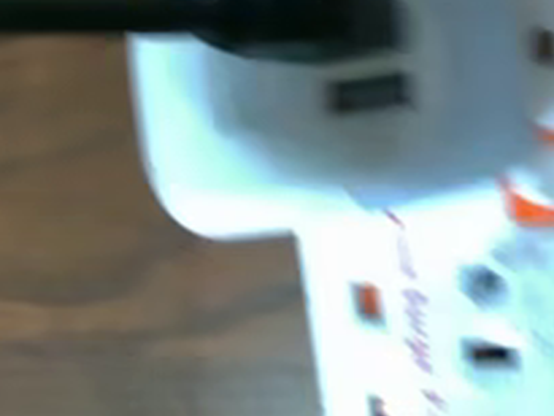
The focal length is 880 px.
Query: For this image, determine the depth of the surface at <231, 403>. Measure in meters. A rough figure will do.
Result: Estimated at 0.22 meters.
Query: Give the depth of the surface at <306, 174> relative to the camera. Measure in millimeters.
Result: Approximately 139 millimeters.
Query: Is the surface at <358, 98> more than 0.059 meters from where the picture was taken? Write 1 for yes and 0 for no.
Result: 1
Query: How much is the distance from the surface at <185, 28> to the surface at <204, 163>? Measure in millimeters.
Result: Somewhere around 56 millimeters.
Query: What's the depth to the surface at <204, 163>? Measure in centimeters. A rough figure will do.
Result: The camera is 15 centimeters from the surface at <204, 163>.
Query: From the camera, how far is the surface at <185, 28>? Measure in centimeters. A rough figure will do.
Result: I'd say 9 centimeters.
